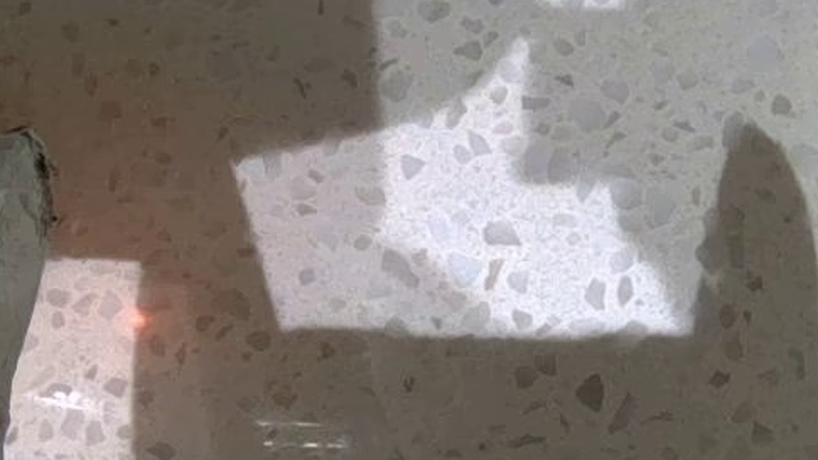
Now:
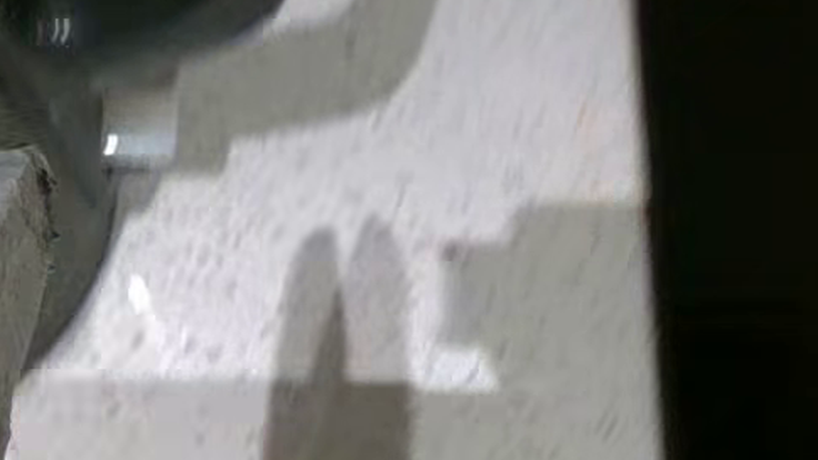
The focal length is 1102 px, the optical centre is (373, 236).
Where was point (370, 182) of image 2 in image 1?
[444, 223]
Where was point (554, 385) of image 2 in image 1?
out of view
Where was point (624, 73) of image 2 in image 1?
out of view
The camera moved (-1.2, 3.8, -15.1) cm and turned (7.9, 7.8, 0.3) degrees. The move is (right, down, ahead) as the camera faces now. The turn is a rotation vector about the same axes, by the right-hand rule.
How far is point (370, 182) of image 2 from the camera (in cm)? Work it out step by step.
Match in image 1: (444, 223)
Lens distortion: small
Corrected for the turn = (444, 223) rotated by (-7.9, -7.8, -0.3) degrees = (294, 376)
Disparity in y = 376 - 182 = 194 px
Pixels from centre = 376 - 236 = 140 px
Depth = (focal length × move down - pixels from centre × move ahead) / disparity = (1102 × 3.8 - 140 × (-15.1)) / 194 = (4187.6 - (-2114)) / 194 = 6301.6 / 194 = 32.5 cm
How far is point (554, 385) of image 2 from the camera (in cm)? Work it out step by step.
Match in image 1: out of view, so can't triangulate
Depth by eye ≈ 30.6 cm
